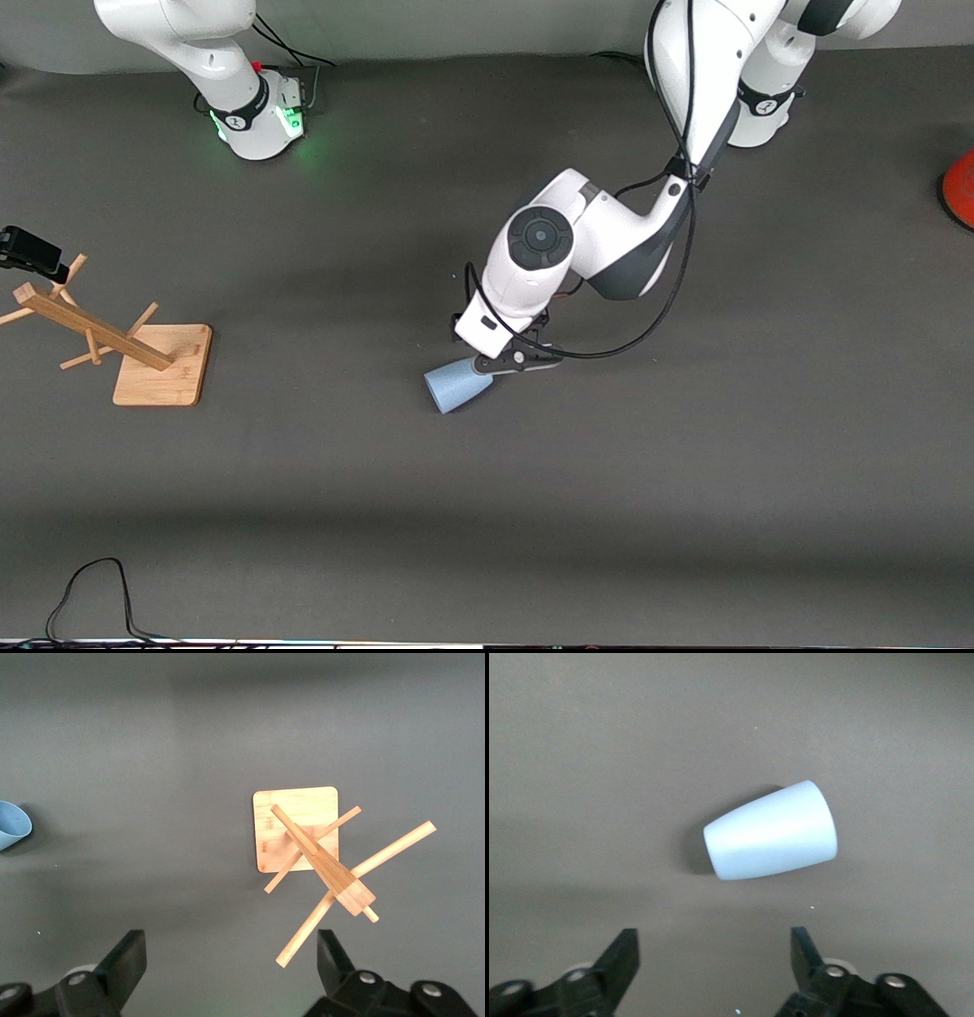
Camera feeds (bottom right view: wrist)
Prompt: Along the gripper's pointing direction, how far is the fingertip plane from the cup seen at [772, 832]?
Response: 8.2 cm

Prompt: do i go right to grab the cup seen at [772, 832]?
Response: yes

